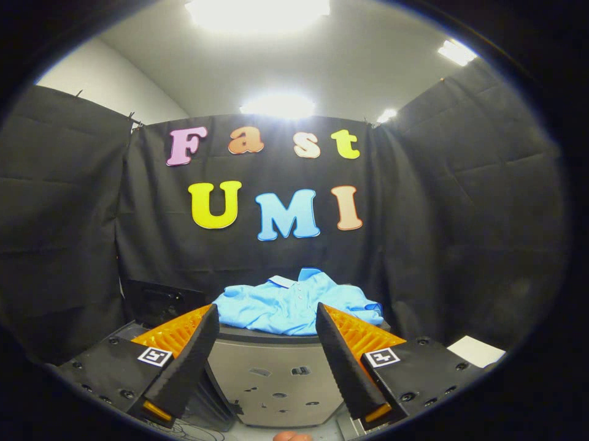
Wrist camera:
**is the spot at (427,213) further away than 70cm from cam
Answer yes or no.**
yes

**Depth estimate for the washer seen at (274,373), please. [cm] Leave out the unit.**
30.8

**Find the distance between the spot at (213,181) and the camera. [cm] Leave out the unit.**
111.9

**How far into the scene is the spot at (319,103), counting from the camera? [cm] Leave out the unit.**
242.4

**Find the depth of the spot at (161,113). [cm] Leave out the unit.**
170.2

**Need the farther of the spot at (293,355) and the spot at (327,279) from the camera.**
spot at (327,279)

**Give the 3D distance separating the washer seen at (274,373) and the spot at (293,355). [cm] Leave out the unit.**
9.1

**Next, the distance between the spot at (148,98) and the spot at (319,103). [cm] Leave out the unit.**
227.3

